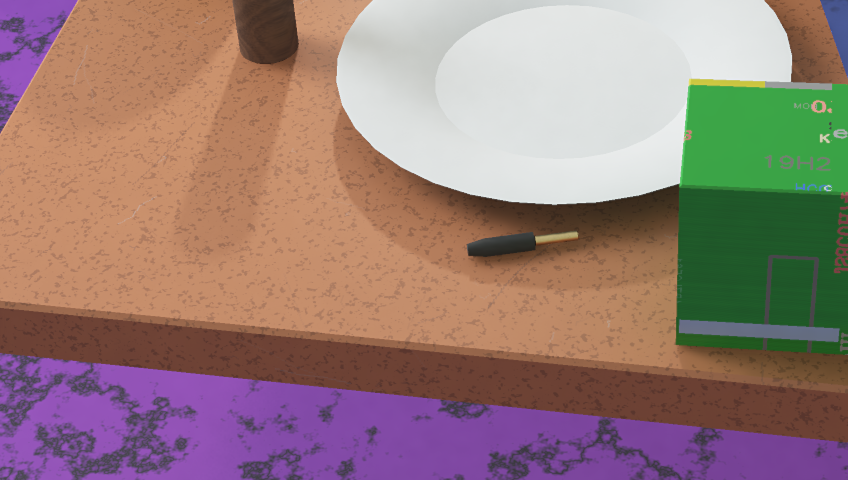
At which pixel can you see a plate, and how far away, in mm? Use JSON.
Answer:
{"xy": [546, 88], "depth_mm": 878}

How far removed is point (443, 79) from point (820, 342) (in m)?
0.225

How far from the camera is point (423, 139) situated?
2.773ft

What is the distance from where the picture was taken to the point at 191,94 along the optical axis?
35.37 inches

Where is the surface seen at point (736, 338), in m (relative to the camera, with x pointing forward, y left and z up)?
(0.752, -0.116, -0.036)

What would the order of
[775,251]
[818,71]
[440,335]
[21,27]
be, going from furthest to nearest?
[21,27] > [818,71] > [440,335] > [775,251]

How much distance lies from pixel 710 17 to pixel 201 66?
0.749ft

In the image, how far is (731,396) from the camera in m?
0.752

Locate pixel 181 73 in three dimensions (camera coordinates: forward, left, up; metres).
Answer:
(0.911, 0.109, 0.075)

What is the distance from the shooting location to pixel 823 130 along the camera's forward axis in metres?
0.726

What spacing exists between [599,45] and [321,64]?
0.124 m

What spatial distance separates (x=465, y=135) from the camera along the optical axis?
2.809ft

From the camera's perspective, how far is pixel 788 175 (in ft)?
2.324

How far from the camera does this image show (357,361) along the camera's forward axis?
30.74 inches

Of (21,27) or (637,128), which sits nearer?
(637,128)

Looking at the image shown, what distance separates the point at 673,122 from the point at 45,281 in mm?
268

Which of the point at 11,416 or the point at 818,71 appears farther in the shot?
the point at 11,416

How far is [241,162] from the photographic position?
86.0 centimetres
